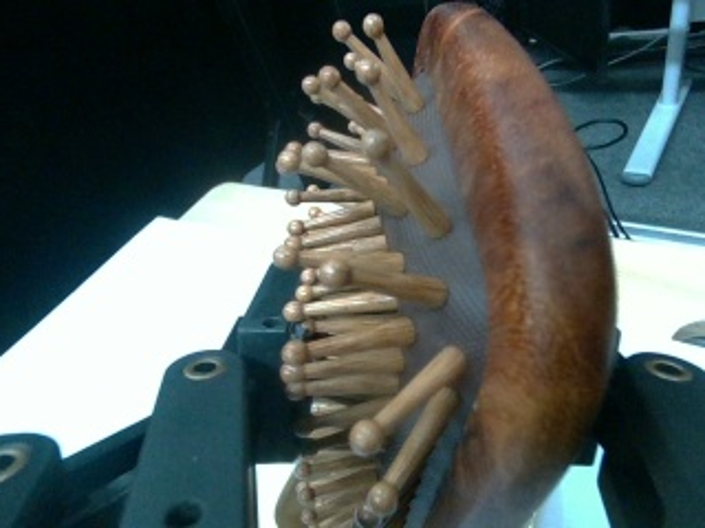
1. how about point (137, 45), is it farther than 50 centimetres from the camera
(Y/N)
Y.
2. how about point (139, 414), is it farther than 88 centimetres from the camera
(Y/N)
N.
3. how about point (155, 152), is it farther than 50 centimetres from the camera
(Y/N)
Y.
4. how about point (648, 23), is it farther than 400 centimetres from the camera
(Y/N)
N.
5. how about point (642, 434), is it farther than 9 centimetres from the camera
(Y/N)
N.
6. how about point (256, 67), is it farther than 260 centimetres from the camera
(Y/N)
N.
